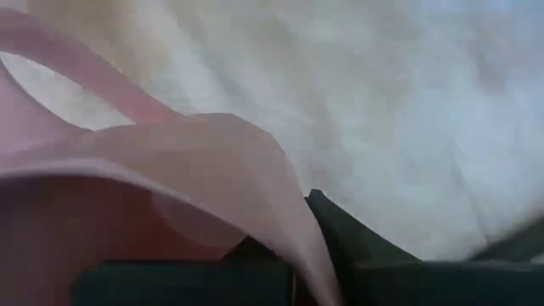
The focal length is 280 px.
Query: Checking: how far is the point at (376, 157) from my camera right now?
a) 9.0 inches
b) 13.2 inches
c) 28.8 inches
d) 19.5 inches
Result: a
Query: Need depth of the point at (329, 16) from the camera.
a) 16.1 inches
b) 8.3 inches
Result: b
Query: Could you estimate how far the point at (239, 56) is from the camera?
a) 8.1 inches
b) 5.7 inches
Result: a
